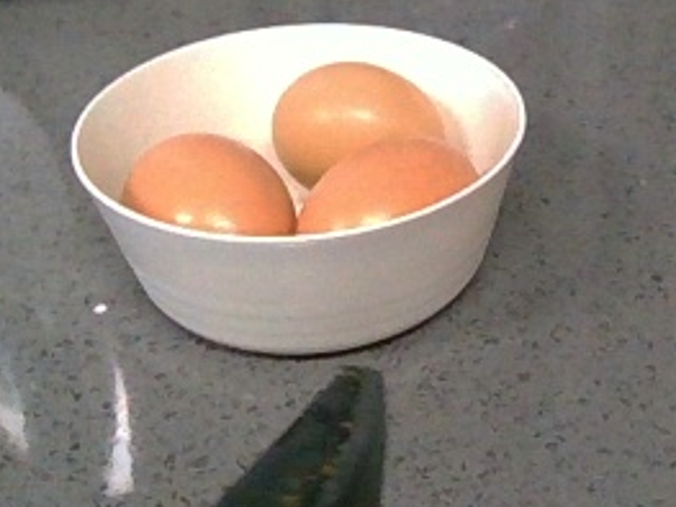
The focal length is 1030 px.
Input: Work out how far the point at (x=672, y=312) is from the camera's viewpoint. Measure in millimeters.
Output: 270 mm
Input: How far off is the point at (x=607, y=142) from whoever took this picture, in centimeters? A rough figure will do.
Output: 35 cm
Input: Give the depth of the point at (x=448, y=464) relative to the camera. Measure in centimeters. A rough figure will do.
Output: 24 cm
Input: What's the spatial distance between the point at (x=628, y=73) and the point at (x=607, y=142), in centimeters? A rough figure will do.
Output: 6 cm
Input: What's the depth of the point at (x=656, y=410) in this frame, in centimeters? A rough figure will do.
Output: 24 cm
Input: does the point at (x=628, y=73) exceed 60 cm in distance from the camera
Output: no
